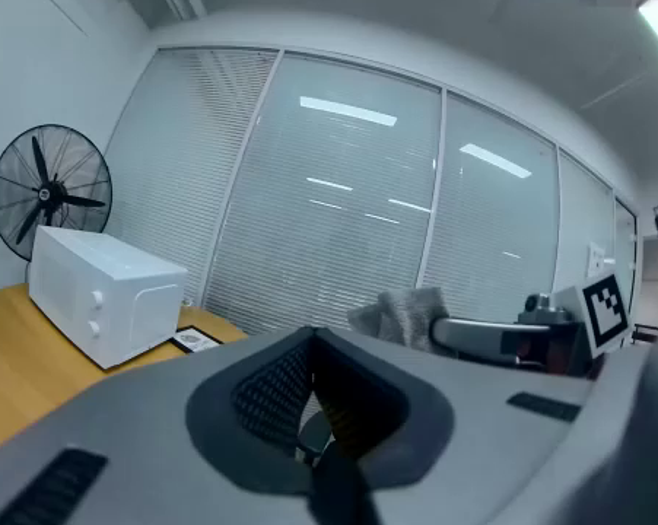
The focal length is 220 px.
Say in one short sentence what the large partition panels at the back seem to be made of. They seem to be made of glass, with slatted blinds visible in them.
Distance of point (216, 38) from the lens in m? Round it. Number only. 0.95
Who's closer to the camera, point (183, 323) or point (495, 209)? point (183, 323)
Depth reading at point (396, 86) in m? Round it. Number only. 1.06
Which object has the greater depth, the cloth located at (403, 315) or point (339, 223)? point (339, 223)
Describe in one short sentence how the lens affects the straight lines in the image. The wide-angle lens bends straight lines into curves, especially towards the edges.
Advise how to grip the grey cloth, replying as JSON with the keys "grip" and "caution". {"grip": "pinch a raised fold between the fingers", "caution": "lift slowly so it doesn't snag on anything nearby"}
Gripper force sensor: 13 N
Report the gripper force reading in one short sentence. The gripper force sensor reads 13 N.
